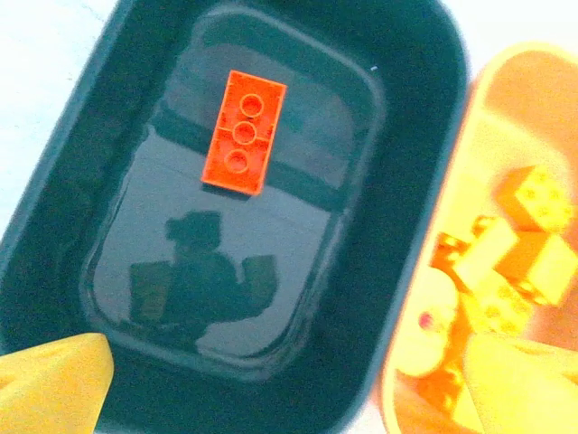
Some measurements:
the long orange-red brick at (243, 131) lateral position vs fingertips:
Left 23 mm.
gripper advance to level with the long orange-red brick at (243, 131):
132 mm.
TCP vertical move in camera frame for the long orange-red brick at (243, 131):
Up.
